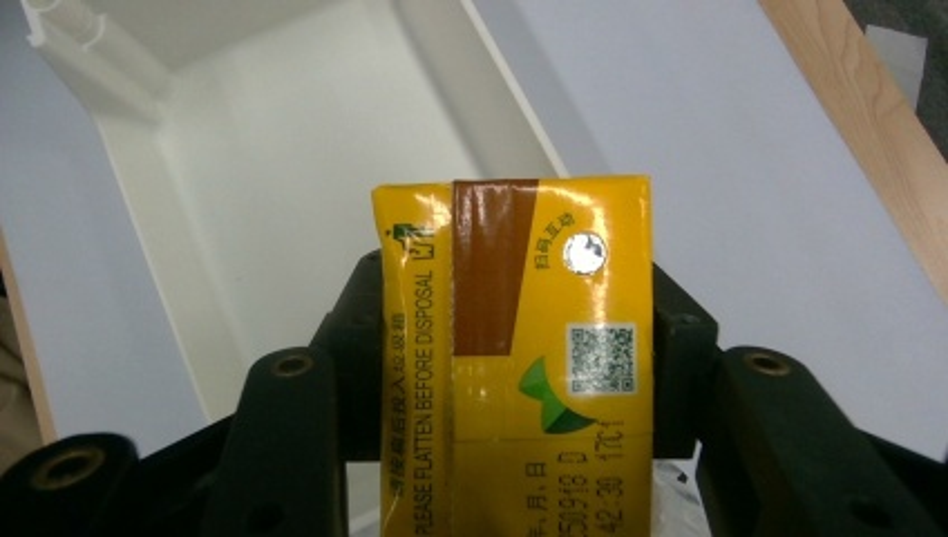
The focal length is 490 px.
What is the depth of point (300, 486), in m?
0.050
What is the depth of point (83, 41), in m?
0.250
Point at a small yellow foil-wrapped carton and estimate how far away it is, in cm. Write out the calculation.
Pixel: (517, 256)
Edges: (385, 362), (651, 355)
Span in the image = sqrt((651 - 385)**2 + (362 - 355)**2) = 266 px
Real span ~ 4.2 cm
Depth = focal length * real span / span in the image = 490 * 4.2 / 266 = 7.7 cm
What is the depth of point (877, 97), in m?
0.324
